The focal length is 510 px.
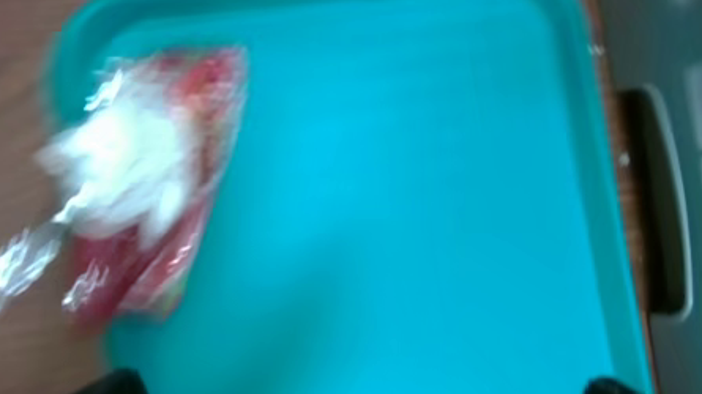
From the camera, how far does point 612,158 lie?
338 mm

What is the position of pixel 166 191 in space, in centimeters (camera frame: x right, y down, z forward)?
(-8.6, -0.2, 24.1)

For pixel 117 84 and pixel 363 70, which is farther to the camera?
pixel 363 70

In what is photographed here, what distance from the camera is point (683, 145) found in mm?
304

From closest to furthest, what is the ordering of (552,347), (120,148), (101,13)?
(120,148) → (101,13) → (552,347)

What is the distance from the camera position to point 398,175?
0.298m

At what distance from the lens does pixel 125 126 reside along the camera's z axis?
0.228 metres

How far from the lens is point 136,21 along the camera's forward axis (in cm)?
26.3

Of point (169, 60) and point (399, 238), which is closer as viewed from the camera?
point (169, 60)

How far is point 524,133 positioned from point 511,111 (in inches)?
0.63

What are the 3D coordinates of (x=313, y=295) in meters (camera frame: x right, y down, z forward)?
(-0.021, 0.055, 0.282)

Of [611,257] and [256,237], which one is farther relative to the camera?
[611,257]

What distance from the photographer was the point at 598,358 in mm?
324

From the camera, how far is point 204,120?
0.245 metres

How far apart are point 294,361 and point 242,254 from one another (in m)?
0.065

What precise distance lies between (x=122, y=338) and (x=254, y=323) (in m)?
0.065

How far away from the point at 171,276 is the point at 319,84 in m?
0.129

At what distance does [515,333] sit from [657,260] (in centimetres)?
12.0

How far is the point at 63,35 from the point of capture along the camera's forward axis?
0.820 ft

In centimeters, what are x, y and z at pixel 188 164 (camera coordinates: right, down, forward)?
(-7.6, -1.5, 24.3)

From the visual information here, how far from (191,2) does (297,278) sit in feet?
0.505

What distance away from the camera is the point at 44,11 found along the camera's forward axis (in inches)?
10.23

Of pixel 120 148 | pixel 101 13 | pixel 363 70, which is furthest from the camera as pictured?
pixel 363 70
